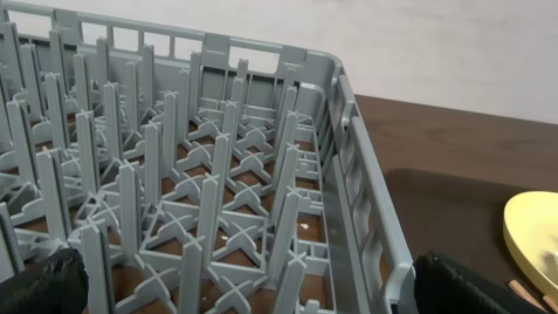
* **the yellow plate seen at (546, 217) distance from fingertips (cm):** 43.1
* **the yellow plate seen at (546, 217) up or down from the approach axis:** down
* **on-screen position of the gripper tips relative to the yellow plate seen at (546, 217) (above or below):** below
